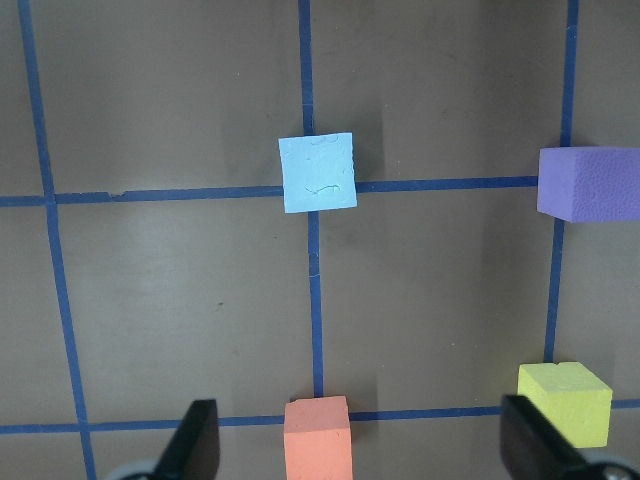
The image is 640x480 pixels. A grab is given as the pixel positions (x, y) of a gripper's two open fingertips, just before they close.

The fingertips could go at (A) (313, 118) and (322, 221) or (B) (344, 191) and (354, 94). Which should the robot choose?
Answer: A

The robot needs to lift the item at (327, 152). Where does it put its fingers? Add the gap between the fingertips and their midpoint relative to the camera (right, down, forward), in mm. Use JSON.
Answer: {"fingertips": [[272, 174], [362, 167]], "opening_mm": 78, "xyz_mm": [-4, -60, 403]}

